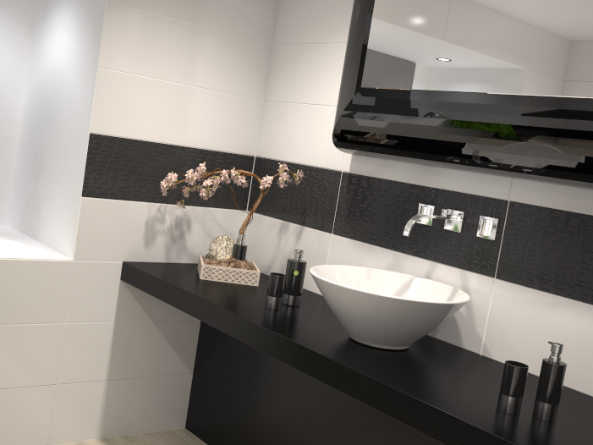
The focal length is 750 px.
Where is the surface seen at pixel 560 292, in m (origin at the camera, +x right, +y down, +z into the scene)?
(0.86, 0.23, 2.48)

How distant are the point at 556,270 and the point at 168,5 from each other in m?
2.00

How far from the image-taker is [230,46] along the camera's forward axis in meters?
3.57

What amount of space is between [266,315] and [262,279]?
0.74 meters

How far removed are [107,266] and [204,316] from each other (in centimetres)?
71

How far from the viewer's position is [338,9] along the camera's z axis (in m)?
3.36

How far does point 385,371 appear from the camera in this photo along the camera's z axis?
228cm

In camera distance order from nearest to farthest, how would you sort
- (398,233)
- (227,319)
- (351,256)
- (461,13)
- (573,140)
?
(573,140), (461,13), (227,319), (398,233), (351,256)

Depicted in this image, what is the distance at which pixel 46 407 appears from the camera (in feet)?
10.8

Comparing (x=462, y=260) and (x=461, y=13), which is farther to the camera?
(x=462, y=260)

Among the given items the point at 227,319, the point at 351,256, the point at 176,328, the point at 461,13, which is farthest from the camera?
the point at 176,328

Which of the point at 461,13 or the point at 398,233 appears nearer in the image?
the point at 461,13

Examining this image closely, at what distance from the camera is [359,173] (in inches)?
126

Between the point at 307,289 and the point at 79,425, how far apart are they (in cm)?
121

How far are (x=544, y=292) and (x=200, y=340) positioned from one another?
1.80 m

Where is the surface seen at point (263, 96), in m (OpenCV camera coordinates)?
(-0.17, -0.63, 3.74)

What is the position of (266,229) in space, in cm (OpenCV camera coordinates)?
(-15, 4, 367)

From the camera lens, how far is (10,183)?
3.85 metres

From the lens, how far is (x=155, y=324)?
3.56 metres

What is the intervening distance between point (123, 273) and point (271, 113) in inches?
41.7

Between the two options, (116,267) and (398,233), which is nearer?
(398,233)

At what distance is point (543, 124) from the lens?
2.28 meters

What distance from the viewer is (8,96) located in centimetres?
377
